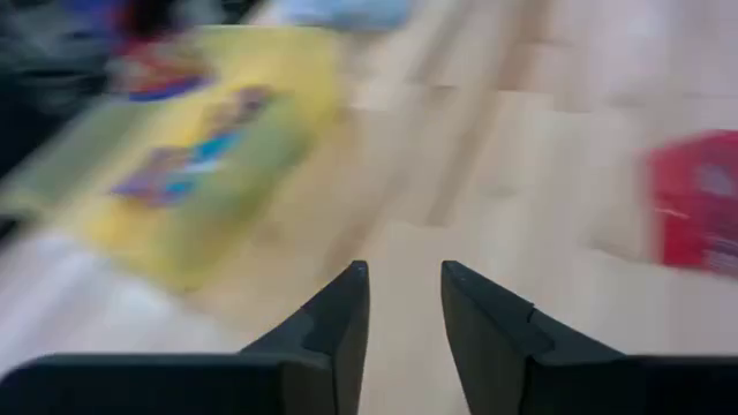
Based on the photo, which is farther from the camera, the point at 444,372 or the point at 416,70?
the point at 416,70

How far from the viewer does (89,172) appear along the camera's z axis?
1.144 feet

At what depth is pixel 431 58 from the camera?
0.384 metres

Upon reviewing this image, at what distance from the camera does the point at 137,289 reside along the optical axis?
292mm

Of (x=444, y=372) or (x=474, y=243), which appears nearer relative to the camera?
(x=444, y=372)

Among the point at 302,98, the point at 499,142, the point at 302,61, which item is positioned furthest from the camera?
the point at 302,61

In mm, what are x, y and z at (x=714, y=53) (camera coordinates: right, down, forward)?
(277, -127, 300)

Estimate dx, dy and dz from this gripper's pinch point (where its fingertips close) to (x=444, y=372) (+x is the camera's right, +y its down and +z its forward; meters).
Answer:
(0.030, 0.070, 0.095)

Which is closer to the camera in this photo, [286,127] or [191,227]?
[191,227]

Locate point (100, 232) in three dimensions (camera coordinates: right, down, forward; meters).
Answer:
(-0.249, 0.019, 0.339)

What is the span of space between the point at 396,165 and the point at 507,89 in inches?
4.96

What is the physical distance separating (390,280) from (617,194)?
0.161m

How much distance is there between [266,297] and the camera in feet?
0.852

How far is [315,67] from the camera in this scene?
0.324 meters

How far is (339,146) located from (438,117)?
0.092 metres

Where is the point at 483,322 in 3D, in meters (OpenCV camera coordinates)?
(0.022, 0.022, 0.075)

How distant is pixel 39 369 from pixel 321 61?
0.328 meters

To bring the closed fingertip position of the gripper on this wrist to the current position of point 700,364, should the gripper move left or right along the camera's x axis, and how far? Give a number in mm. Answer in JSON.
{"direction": "right", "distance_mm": 21}

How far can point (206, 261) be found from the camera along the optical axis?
0.277 metres

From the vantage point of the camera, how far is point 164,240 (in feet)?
0.775

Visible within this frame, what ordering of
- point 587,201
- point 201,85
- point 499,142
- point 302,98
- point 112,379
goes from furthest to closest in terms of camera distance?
point 201,85
point 302,98
point 499,142
point 587,201
point 112,379

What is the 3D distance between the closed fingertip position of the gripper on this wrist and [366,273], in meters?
0.018

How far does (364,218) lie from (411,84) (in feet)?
0.528

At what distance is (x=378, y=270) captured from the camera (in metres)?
0.252

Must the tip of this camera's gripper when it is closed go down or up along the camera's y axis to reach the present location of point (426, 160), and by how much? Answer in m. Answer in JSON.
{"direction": "up", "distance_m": 0.060}

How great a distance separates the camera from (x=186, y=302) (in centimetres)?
27.3
